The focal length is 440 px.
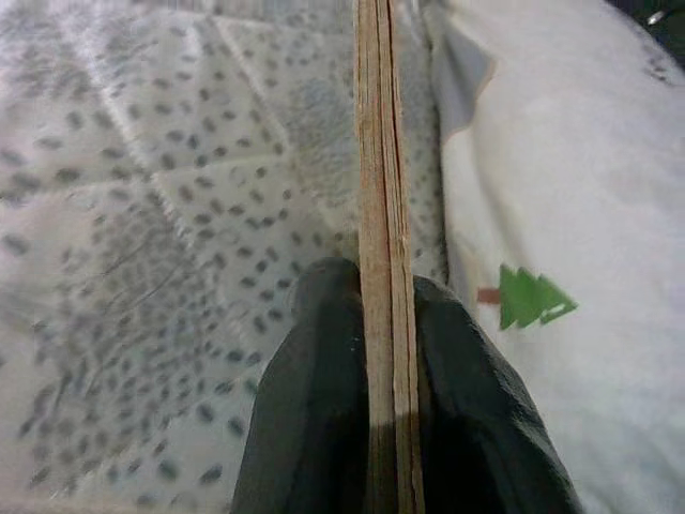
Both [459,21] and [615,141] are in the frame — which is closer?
[615,141]

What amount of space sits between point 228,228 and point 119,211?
0.171 ft

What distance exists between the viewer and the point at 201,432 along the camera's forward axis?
7.01 inches

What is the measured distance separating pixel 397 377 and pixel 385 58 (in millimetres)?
69

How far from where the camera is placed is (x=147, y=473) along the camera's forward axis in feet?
0.527

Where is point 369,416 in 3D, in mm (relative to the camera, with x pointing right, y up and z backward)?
(4, -24, -66)

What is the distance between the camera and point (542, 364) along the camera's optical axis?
249 millimetres

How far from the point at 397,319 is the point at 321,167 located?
9.42 inches

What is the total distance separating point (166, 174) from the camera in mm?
214

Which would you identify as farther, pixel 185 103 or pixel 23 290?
pixel 185 103

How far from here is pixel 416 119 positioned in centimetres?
42.2

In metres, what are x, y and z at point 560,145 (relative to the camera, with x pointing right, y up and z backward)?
(0.156, 0.080, -0.314)

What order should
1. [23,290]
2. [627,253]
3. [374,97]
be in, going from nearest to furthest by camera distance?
[374,97], [23,290], [627,253]

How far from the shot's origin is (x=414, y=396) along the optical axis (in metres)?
0.066

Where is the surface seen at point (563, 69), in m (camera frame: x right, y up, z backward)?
(0.181, 0.155, -0.359)

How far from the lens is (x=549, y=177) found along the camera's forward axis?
30.2cm

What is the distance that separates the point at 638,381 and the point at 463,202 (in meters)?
0.161

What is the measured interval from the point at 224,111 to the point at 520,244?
0.672 feet

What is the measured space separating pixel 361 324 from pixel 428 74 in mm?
460

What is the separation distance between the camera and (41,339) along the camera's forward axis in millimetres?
156

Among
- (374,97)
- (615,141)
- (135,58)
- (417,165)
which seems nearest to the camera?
(374,97)

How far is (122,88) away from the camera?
0.217m

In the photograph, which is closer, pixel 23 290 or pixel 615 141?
pixel 23 290
